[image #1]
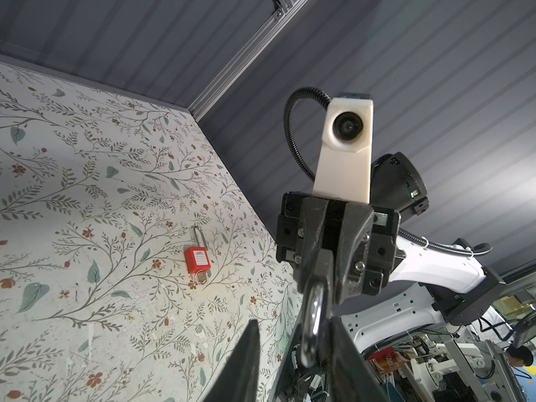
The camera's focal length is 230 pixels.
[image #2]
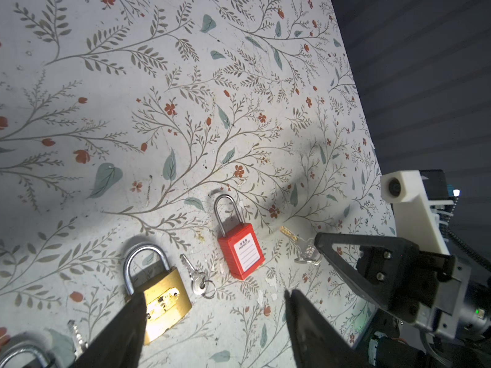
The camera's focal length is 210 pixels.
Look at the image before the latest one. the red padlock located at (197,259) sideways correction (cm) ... left by 18.4
